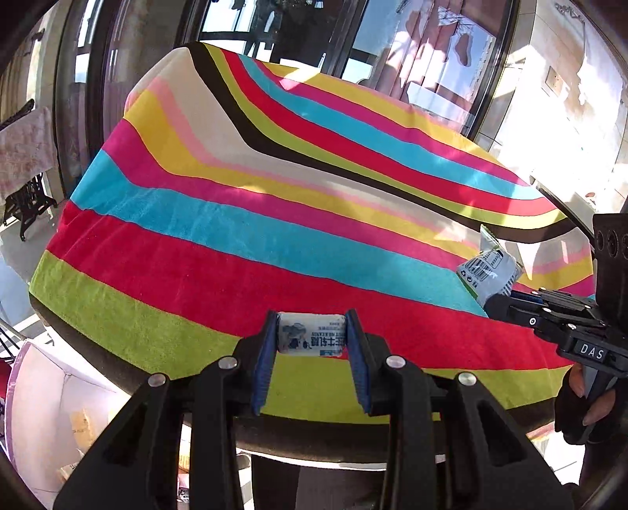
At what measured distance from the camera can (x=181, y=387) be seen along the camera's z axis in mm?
71

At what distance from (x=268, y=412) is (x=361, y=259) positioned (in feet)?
0.525

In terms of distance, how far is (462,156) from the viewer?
1.638 ft

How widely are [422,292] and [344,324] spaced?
0.464 feet

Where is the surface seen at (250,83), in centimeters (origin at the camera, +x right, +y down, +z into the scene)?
(-11.8, -33.1, 36.0)

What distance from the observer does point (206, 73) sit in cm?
24.5

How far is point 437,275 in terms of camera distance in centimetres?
24.6

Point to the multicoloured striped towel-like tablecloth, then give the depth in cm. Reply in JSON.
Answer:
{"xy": [243, 220], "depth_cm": 22.2}

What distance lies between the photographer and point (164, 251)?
0.548 feet

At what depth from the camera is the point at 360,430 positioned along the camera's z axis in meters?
0.113

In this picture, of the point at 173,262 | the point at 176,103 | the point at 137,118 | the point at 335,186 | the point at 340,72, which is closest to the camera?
the point at 173,262

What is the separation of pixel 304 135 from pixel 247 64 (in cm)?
19.9

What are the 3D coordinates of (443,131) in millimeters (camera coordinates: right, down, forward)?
(334, -324, 491)

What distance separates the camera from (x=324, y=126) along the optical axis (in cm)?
45.6

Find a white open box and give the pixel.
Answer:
[51,396]

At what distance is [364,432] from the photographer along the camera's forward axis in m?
0.112

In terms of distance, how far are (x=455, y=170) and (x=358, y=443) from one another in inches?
23.77

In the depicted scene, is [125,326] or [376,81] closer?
[125,326]

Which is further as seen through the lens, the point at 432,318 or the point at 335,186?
the point at 335,186
